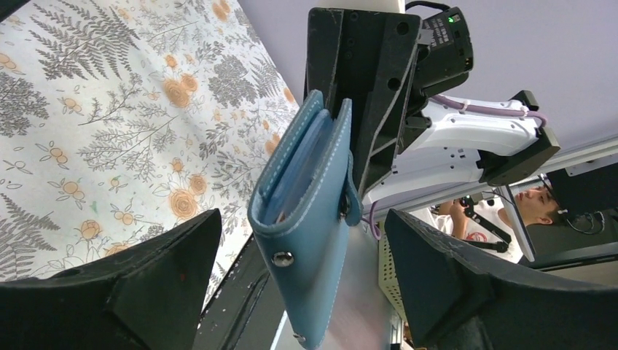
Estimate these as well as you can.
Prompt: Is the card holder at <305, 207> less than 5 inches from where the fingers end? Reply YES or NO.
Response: YES

